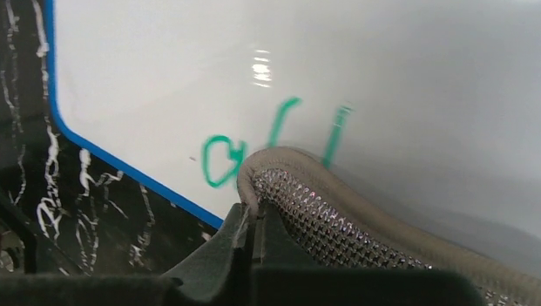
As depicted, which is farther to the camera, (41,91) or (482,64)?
(41,91)

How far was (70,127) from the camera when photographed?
223 mm

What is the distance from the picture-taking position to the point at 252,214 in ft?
0.428

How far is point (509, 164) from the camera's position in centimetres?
10.7

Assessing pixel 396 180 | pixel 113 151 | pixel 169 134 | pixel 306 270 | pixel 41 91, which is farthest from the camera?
pixel 41 91

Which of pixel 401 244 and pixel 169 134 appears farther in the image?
pixel 169 134

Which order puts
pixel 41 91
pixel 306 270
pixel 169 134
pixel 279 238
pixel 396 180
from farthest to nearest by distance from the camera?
pixel 41 91
pixel 169 134
pixel 396 180
pixel 279 238
pixel 306 270

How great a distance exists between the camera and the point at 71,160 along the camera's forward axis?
235 mm

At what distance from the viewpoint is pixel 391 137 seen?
122 millimetres

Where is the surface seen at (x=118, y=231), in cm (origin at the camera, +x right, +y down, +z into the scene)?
(-9.1, 4.7, 22.5)

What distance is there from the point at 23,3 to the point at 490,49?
0.797 feet

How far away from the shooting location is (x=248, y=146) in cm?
15.3

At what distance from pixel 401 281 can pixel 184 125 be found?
5.85 inches

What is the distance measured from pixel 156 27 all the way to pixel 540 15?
13.9 cm

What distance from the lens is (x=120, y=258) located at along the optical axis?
0.232 m

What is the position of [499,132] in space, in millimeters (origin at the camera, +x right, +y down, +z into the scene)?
(65, -6, 106)

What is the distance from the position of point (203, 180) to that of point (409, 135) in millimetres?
93

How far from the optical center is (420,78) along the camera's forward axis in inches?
4.48

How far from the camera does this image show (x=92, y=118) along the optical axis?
20.8cm

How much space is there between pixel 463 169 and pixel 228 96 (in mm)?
89

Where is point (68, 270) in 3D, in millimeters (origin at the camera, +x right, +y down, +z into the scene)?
(-150, 87, 276)

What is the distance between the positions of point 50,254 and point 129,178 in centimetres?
13.7
